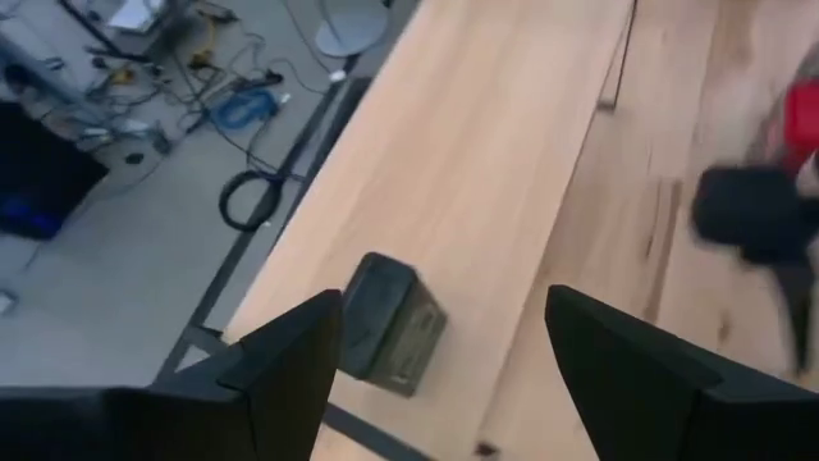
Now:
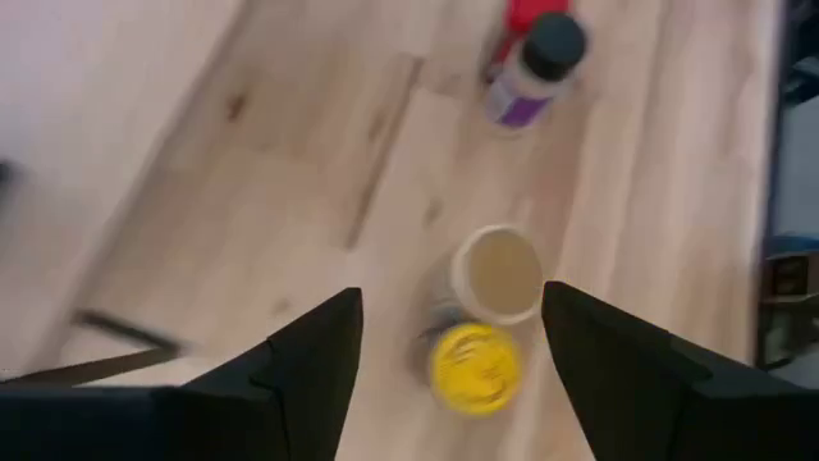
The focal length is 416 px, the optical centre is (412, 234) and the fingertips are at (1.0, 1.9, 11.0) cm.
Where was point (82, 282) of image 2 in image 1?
[483, 418]
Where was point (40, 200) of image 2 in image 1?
[459, 340]
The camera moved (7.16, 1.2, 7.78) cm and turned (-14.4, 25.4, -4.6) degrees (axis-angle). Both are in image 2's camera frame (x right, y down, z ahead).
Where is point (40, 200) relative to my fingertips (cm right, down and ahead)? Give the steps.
In image 1: (459, 340)
Lens distortion: small
Corrected for the turn = (459, 340) rotated by (14.4, -25.4, 4.6) degrees = (265, 230)
Shift in x = 265 - 40 = 225 px
Pixels from centre = 265 - 412 = -147 px
Depth = (focal length × move right - pixels from centre × move ahead) / shift = (416 × 7.16 - (-147) × 7.78) / 225 = (2978.56 - (-1143.66)) / 225 = 4122.22 / 225 = 18.3 cm
Right of the camera ≈ -16.6 cm
Down from the camera ≈ -1.5 cm
Offset = (right, down, depth) - fingertips = (-16.6, -1.5, 18.3) - (1.0, 1.9, 11.0) = (-17.6, -3.4, 7.3) cm
Between the fingers? no
